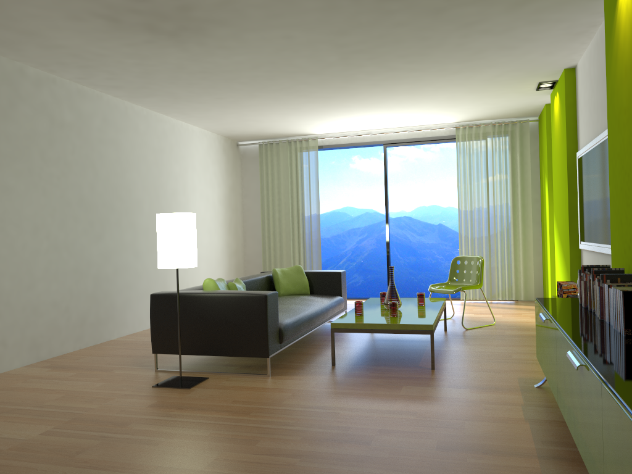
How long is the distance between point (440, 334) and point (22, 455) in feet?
12.9

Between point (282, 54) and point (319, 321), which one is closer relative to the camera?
point (282, 54)

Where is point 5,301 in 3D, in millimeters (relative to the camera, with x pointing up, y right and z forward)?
(-537, -2585, 4561)

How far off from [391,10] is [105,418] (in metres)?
3.30

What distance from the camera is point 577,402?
213 cm

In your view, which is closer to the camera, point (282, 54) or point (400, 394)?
point (400, 394)

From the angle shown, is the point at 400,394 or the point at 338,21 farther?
the point at 338,21

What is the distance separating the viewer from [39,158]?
495 centimetres

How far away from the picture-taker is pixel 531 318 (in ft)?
20.9

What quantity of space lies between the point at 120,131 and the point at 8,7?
8.08ft

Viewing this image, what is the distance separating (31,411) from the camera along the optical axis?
3.44m

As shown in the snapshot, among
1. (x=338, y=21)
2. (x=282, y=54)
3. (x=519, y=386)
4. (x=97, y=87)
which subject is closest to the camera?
(x=519, y=386)

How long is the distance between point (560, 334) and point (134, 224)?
16.3ft

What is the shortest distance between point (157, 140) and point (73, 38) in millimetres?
2566

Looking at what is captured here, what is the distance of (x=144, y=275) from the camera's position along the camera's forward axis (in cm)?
646

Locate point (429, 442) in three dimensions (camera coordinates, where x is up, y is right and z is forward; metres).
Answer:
(-1.03, 0.57, 2.74)

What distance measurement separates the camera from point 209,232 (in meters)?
8.04

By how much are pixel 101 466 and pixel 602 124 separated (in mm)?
4238

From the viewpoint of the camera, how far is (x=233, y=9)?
12.4 ft

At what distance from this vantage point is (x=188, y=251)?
393cm

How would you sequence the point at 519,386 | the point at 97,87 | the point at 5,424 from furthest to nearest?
the point at 97,87 → the point at 519,386 → the point at 5,424

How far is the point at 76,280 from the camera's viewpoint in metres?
5.36

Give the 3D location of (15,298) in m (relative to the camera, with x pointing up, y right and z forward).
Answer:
(-0.52, -2.56, 4.65)
